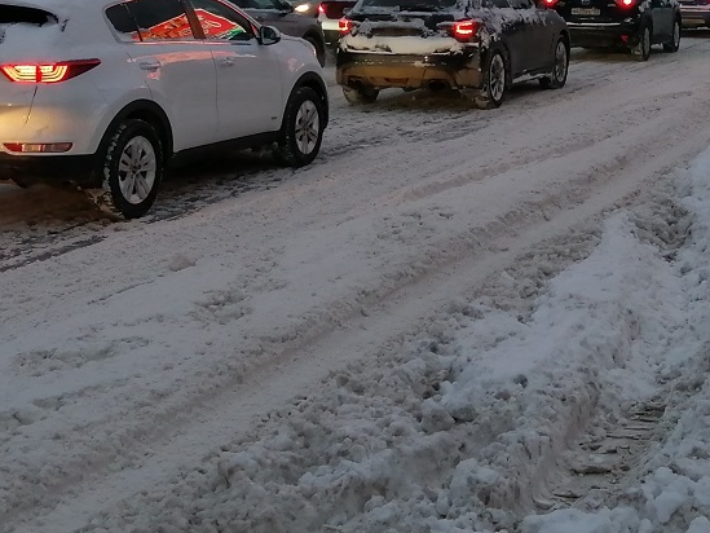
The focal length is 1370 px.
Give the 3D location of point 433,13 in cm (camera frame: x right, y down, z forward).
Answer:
(93, -296, 1594)

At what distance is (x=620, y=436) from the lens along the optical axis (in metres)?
5.90

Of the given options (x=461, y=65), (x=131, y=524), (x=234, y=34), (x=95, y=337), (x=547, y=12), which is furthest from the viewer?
(x=547, y=12)

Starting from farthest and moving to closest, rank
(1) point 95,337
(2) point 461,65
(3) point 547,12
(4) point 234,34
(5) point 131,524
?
(3) point 547,12 → (2) point 461,65 → (4) point 234,34 → (1) point 95,337 → (5) point 131,524

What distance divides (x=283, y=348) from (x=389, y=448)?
1440 mm

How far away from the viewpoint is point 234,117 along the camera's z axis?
11158mm

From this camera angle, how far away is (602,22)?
23.3m

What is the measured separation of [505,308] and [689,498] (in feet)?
8.62

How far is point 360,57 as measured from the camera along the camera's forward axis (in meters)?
16.0

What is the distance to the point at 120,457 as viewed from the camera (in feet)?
18.0

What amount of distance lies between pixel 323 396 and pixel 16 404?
52.0 inches

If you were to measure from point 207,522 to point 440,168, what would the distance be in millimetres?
7383

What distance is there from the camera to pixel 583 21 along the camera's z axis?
23381mm

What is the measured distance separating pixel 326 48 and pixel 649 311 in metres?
15.4

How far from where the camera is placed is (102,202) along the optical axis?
379 inches

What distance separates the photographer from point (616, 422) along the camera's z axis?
6.06 meters

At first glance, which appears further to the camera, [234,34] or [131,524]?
[234,34]

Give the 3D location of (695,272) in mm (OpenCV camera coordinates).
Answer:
(2047, 34, 8259)

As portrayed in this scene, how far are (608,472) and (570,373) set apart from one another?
0.93 metres

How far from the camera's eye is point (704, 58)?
2393 centimetres

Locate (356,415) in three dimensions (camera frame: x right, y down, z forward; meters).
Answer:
(0.01, 0.63, 5.82)

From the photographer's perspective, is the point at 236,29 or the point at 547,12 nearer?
the point at 236,29
